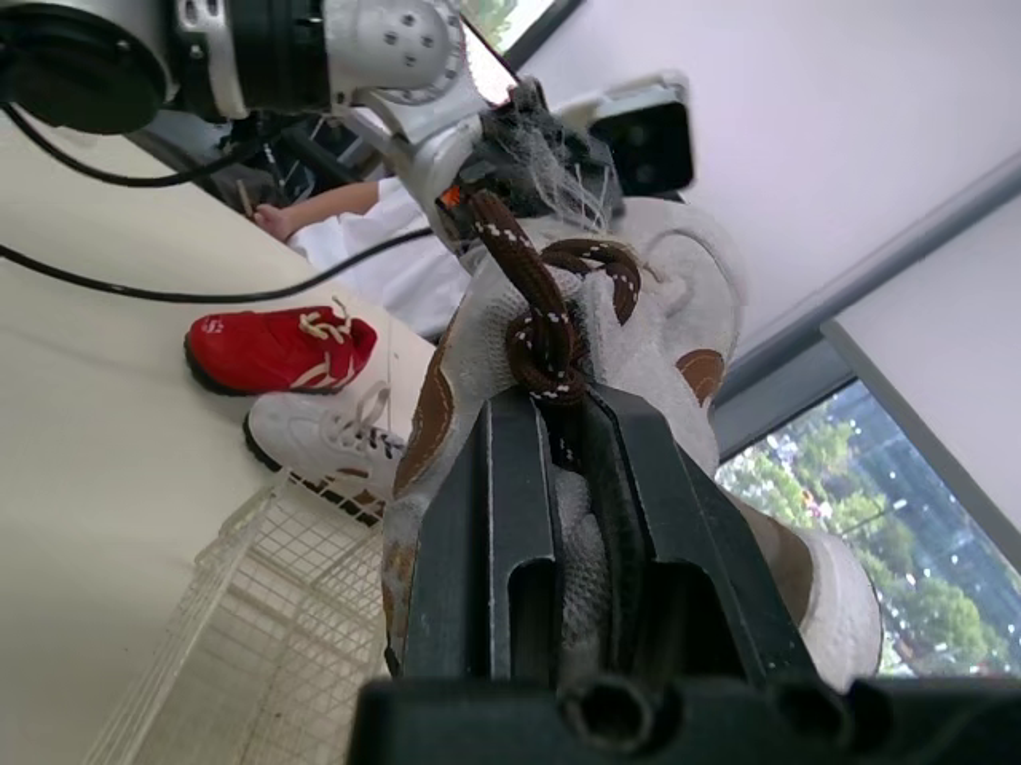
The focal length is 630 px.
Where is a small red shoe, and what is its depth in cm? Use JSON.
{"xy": [303, 349], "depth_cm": 49.7}
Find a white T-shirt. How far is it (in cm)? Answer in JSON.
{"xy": [417, 279], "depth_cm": 99.2}
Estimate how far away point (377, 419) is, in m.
0.577
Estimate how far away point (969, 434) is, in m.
0.846
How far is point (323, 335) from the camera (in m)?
0.502
